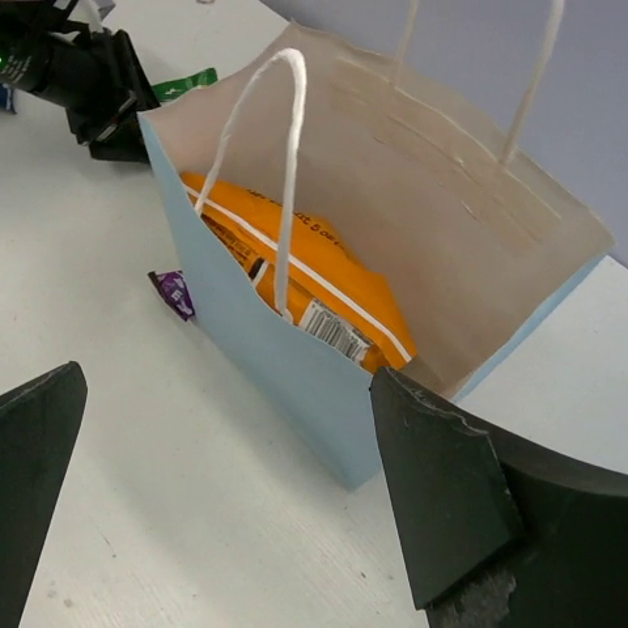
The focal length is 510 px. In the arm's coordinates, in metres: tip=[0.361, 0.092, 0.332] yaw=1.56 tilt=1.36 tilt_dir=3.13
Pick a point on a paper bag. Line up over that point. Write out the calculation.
Paper bag: at (479, 242)
Spot straight below the gripper: (245, 511)
Error right in the picture: about 0.139 m
Error up in the picture: about 0.124 m
Picture right, in the arm's axes = (cos(yaw), sin(yaw)) = (cos(1.56), sin(1.56)) = (0.011, 1.000)
Picture up, in the arm's axes = (-sin(yaw), cos(yaw)) = (-1.000, 0.011)
Move = error right * picture right + error up * picture up = 0.139 * (0.011, 1.000) + 0.124 * (-1.000, 0.011) = (-0.122, 0.140) m
Goal = tip + move = (0.361, 0.092) + (-0.122, 0.140) = (0.239, 0.232) m
Length of the move = sqrt((-0.122)^2 + 0.140^2) = 0.186 m
Lined up already (within 0.02 m)? 0.186 >= 0.02, so no
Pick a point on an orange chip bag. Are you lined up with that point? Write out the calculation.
Orange chip bag: at (340, 301)
Spot straight below the gripper: (245, 511)
Error right in the picture: about 0.053 m
Error up in the picture: about 0.081 m
Picture right, in the arm's axes = (cos(yaw), sin(yaw)) = (cos(1.56), sin(1.56)) = (0.011, 1.000)
Picture up, in the arm's axes = (-sin(yaw), cos(yaw)) = (-1.000, 0.011)
Move = error right * picture right + error up * picture up = 0.053 * (0.011, 1.000) + 0.081 * (-1.000, 0.011) = (-0.080, 0.054) m
Goal = tip + move = (0.361, 0.092) + (-0.080, 0.054) = (0.281, 0.146) m
Length of the move = sqrt((-0.080)^2 + 0.054^2) = 0.097 m
Lined up (within 0.02 m)? 0.097 >= 0.02, so no
